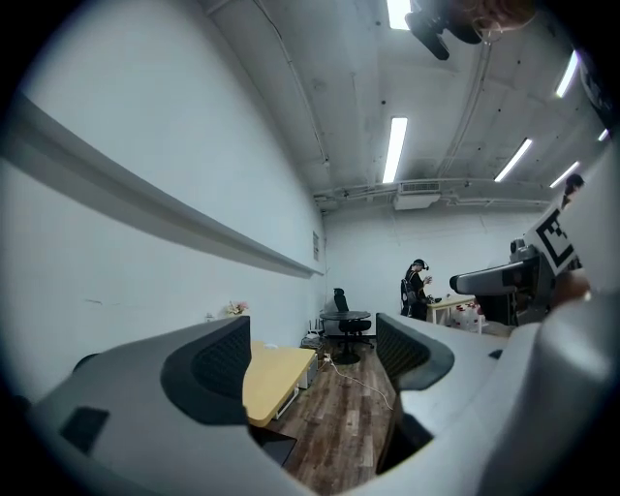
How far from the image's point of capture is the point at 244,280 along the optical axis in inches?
44.87

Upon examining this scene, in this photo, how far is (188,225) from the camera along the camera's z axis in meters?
0.71

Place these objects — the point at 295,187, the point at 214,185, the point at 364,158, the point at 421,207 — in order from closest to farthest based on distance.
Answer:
the point at 214,185 < the point at 295,187 < the point at 364,158 < the point at 421,207

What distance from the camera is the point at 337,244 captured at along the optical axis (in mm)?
3573

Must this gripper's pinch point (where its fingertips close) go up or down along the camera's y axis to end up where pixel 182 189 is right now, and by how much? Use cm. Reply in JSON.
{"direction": "up", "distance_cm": 32.2}

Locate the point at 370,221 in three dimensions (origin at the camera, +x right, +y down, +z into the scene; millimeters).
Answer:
(1447, -604, 3509)

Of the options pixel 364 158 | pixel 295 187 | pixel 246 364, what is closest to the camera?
pixel 246 364

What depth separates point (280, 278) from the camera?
173.8 cm

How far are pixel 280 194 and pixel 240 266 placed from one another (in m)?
0.93

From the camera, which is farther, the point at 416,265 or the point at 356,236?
the point at 356,236

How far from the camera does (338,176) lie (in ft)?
9.26

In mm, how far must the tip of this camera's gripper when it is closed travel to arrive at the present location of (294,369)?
707

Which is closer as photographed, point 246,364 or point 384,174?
point 246,364

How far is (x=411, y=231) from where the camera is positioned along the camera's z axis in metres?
3.13

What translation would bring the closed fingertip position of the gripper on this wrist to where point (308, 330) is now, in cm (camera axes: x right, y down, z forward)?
(-8.4, 144.8, 224.1)

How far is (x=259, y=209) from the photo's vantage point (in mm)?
1179

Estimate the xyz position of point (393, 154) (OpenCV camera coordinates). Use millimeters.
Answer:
(1146, -1291, 1725)

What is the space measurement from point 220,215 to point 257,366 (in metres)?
0.84

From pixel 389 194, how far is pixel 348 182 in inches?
40.30

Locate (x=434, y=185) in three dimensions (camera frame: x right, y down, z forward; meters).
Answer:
(2.544, -1.256, 2.417)

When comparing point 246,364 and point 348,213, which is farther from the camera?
point 348,213

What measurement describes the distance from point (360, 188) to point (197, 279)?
3.30 meters

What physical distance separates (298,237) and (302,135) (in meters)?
1.49

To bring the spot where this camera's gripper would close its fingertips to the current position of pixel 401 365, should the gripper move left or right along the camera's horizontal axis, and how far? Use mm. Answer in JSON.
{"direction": "right", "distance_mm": 38}

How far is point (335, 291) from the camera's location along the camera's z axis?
2.89 metres

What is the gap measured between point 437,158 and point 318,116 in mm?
2419

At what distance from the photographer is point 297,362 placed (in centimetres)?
63.7
